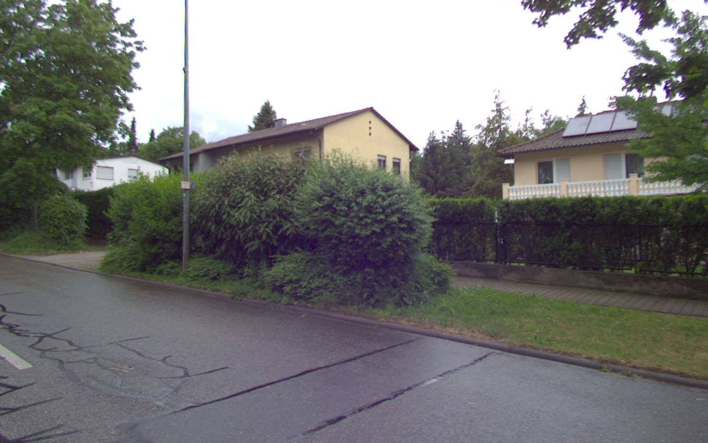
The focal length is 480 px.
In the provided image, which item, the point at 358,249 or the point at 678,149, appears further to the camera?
the point at 678,149

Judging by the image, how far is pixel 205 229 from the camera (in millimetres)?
11551

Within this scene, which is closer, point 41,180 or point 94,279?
point 94,279

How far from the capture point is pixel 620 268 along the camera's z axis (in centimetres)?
967

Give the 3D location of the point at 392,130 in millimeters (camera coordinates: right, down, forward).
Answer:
(3086, -7061, 38231)

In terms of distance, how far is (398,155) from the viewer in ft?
128

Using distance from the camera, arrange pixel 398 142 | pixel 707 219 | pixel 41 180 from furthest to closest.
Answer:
1. pixel 398 142
2. pixel 41 180
3. pixel 707 219

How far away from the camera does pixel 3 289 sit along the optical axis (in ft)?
33.9

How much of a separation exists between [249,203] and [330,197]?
81.4 inches

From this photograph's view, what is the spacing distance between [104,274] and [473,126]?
97.1 feet

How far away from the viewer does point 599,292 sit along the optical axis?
960cm

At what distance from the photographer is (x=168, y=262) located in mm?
12227

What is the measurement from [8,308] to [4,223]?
18995 millimetres

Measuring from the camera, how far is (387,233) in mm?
8050

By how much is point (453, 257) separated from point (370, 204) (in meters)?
4.95

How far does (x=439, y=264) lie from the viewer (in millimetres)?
9694

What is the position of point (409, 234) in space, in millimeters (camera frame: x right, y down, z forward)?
(941, 212, 8184)

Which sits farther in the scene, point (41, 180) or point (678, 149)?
point (41, 180)

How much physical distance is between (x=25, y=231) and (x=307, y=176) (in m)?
20.2

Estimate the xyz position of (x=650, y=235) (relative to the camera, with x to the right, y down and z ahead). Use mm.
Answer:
(5893, 263, 9565)

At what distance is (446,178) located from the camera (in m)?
59.8

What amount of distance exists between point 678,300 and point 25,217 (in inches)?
1046

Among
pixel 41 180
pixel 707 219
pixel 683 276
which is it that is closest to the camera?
pixel 707 219
